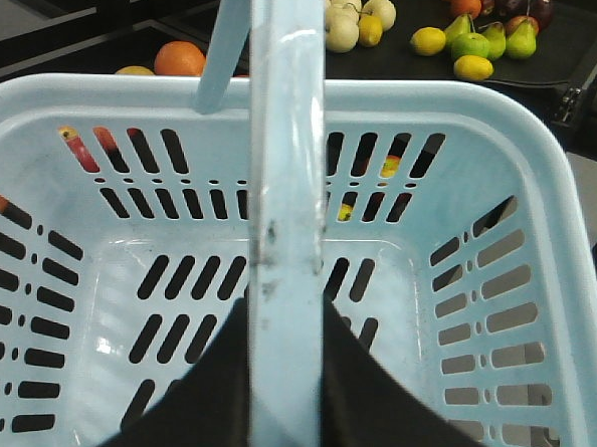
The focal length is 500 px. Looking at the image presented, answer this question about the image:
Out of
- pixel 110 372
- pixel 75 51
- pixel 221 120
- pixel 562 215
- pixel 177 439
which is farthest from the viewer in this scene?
pixel 75 51

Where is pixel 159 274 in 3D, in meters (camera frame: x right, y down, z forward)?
(-0.093, 0.035, 0.332)

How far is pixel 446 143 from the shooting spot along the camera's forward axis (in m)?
0.26

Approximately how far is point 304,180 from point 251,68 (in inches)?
1.00

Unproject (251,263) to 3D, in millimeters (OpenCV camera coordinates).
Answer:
(-8, 7, 88)

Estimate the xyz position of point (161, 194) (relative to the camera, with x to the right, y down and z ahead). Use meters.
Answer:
(-0.089, -0.019, 0.318)

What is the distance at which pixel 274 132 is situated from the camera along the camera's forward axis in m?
0.09

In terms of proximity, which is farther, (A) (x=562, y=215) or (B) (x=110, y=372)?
(B) (x=110, y=372)

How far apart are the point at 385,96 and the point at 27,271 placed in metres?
0.21

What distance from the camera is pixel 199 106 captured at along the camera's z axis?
0.745ft

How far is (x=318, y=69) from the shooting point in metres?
0.10

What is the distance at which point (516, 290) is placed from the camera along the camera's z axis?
238 mm

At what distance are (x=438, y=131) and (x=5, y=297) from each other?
0.23m

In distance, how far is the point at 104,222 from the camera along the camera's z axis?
0.32 metres

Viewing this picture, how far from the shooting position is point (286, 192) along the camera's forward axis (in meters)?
0.09

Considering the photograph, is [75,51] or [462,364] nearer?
[462,364]

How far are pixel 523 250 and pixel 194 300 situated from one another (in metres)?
0.20

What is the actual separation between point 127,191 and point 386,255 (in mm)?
177

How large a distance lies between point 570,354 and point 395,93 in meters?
0.13

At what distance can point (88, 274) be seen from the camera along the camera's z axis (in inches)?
12.73

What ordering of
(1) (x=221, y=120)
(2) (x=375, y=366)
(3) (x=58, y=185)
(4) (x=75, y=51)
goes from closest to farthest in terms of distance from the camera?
(2) (x=375, y=366), (1) (x=221, y=120), (3) (x=58, y=185), (4) (x=75, y=51)

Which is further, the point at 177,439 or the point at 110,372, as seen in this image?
the point at 110,372

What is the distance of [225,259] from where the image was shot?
0.34 metres
